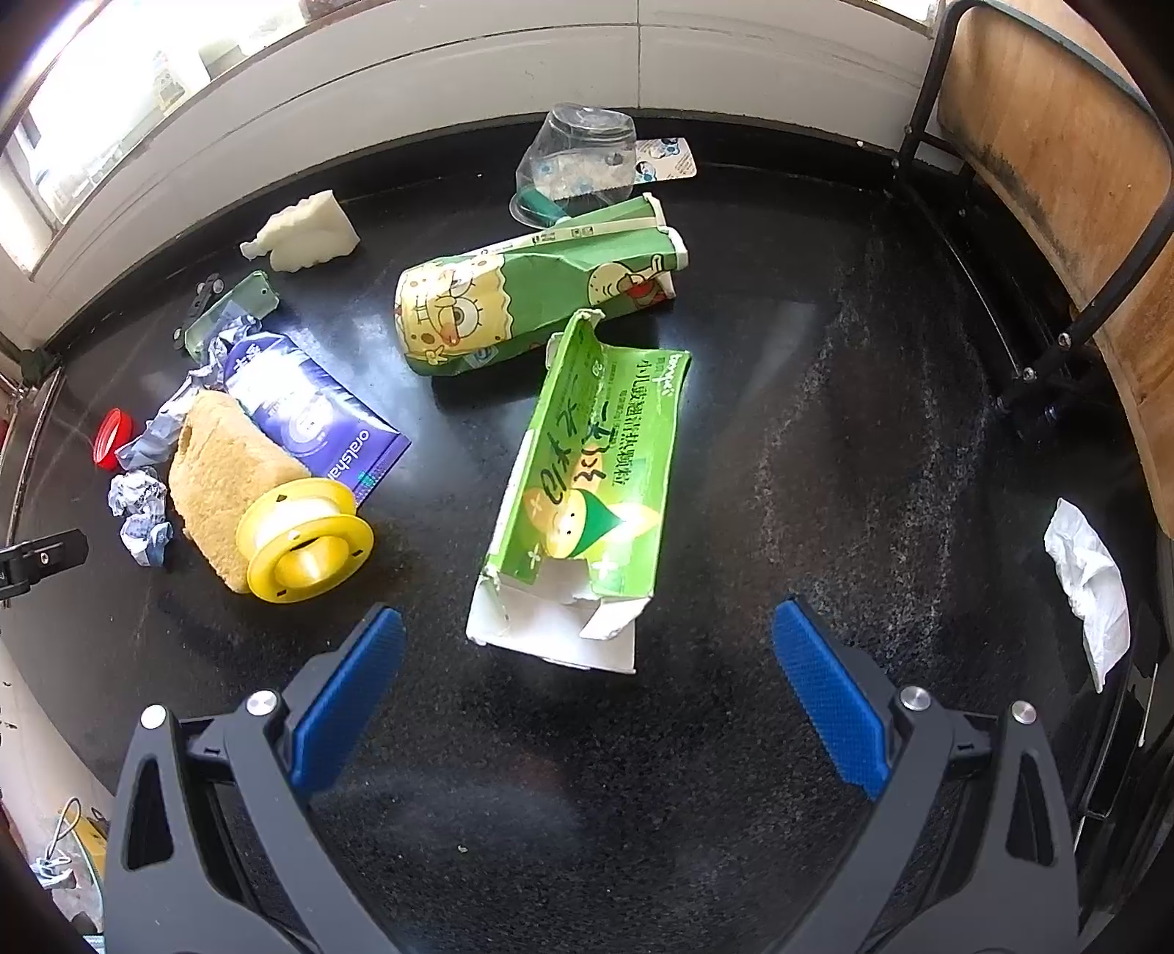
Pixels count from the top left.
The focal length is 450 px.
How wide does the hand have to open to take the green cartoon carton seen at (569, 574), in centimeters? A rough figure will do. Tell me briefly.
About 5 cm.
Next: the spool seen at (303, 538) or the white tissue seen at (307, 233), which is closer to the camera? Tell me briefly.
Going with the spool.
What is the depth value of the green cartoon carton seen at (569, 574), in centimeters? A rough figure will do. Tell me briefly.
It's roughly 14 cm from the lens.
